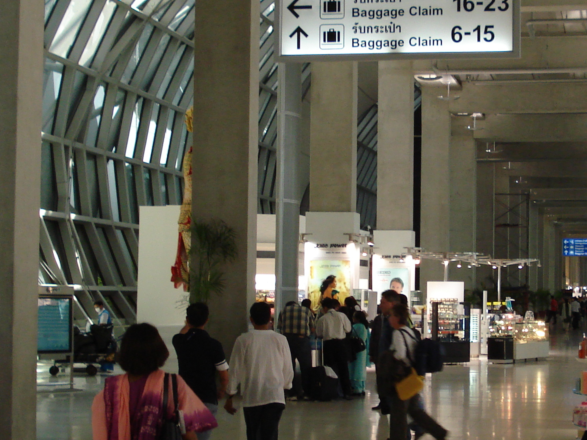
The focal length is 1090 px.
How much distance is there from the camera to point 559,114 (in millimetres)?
34674

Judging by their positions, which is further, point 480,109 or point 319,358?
point 480,109

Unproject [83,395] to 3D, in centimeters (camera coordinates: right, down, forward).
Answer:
(-291, 245, 1543)

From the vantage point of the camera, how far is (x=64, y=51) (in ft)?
75.5

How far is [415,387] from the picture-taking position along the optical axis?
32.0 feet

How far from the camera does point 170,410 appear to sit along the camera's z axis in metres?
4.36

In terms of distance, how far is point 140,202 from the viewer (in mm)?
27052

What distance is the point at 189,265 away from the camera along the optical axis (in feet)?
45.3

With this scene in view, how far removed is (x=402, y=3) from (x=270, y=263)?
972cm

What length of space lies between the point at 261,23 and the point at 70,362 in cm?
1528

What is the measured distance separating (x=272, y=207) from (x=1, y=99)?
26.1 meters

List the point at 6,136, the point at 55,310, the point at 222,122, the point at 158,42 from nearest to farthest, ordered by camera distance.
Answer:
1. the point at 6,136
2. the point at 222,122
3. the point at 55,310
4. the point at 158,42

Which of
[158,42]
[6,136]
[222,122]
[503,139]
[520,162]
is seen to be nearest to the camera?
[6,136]

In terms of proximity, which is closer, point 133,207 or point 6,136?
point 6,136

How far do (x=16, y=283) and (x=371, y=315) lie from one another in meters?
13.9

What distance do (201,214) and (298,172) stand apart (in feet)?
10.3

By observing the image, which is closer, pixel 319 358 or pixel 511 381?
pixel 319 358

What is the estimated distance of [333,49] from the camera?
1045 centimetres

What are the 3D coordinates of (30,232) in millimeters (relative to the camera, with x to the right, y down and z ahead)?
(-2354, 119, 10074)

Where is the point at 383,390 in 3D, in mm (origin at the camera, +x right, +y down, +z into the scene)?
(866, 1652, 10447)

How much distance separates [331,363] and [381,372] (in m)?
5.11

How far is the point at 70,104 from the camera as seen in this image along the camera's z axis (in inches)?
942

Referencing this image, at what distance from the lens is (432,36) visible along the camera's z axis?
33.1ft
